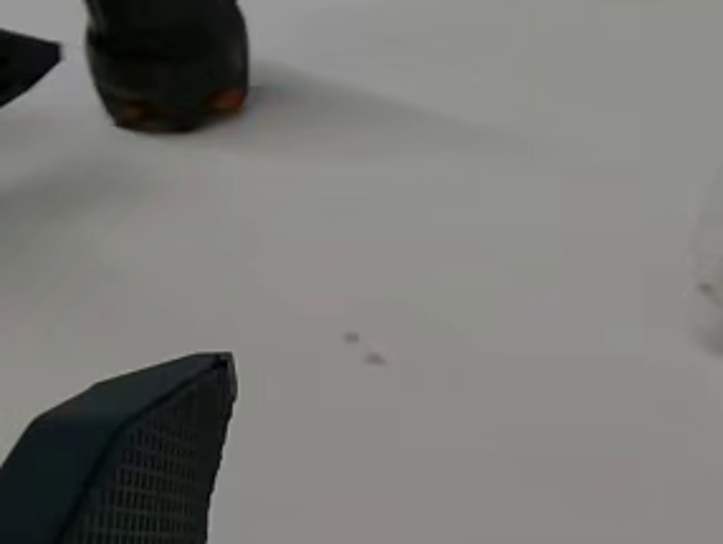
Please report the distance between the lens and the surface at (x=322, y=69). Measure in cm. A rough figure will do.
Around 42 cm
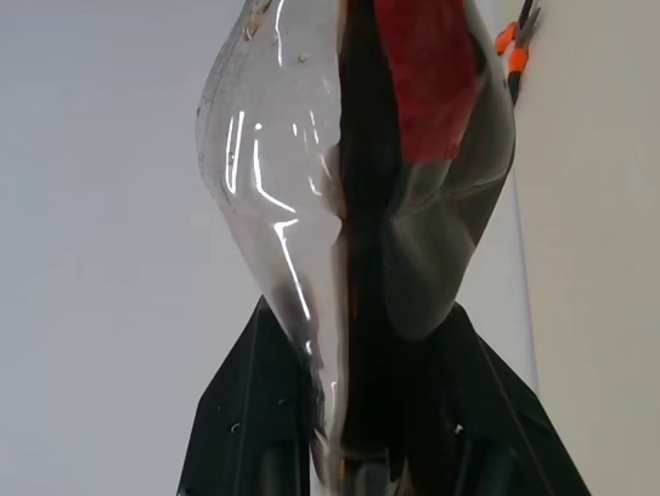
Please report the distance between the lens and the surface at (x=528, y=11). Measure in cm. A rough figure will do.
Around 55 cm
